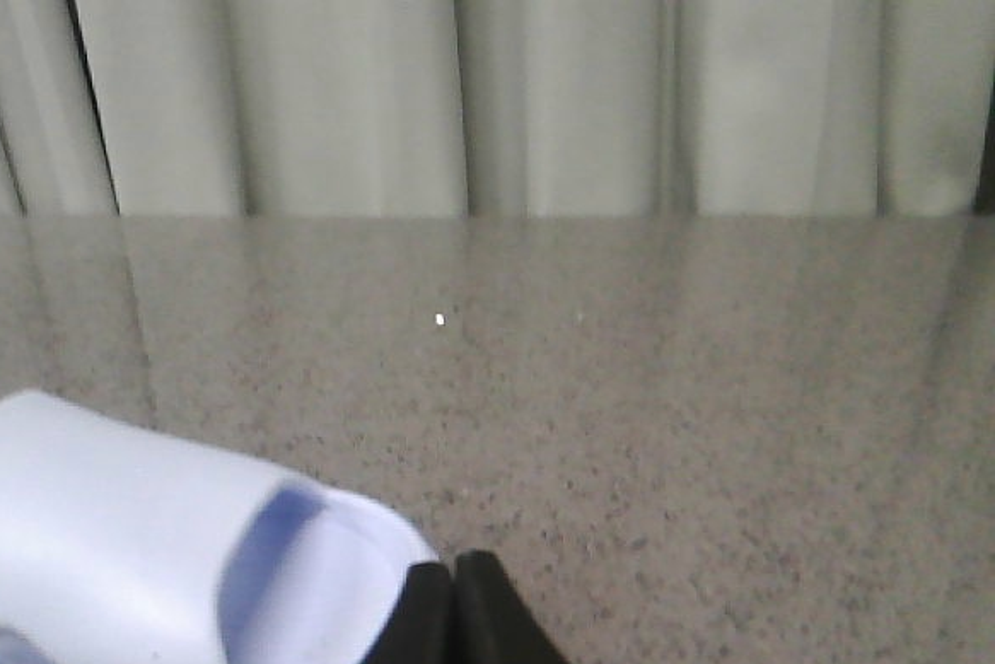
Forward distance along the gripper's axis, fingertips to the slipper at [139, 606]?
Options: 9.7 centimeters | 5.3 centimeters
5.3 centimeters
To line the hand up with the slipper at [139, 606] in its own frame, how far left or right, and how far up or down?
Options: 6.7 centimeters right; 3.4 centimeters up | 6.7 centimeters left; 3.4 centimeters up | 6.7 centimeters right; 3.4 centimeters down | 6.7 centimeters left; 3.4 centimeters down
6.7 centimeters left; 3.4 centimeters down
